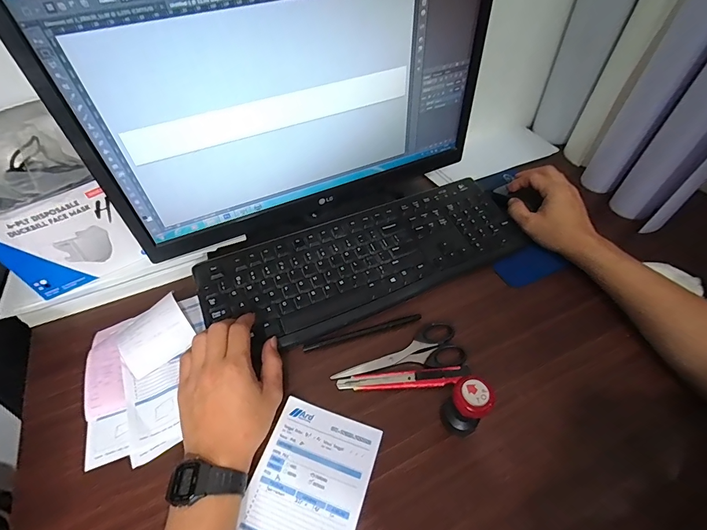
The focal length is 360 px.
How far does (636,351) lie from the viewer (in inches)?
16.00

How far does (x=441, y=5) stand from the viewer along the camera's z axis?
36.1 centimetres

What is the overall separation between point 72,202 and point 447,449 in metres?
0.451

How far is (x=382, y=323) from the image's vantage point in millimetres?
441

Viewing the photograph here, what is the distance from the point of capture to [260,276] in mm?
455

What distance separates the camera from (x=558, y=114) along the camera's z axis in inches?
25.48

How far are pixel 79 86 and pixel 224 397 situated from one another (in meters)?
0.283

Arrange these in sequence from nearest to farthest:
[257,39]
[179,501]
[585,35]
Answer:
[179,501] < [257,39] < [585,35]

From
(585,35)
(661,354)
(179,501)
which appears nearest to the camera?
(179,501)

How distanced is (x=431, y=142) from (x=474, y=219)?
5.12 inches

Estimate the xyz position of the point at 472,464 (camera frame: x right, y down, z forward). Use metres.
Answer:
(0.114, 0.191, 0.340)

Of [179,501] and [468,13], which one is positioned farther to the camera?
[468,13]

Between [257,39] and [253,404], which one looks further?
[257,39]

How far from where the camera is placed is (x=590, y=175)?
597 millimetres

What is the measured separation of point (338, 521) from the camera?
1.038 ft

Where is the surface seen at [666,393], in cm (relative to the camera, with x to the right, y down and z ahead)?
(33.6, 13.7, 38.1)

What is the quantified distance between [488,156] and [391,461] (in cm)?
66.8

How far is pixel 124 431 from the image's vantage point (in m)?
0.362

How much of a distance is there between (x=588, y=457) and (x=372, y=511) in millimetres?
219

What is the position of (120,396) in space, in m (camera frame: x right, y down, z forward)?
(-0.251, 0.141, 0.382)

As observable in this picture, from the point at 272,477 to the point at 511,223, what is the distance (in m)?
0.434

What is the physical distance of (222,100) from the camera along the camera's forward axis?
505 millimetres

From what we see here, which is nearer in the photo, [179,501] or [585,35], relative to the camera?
[179,501]
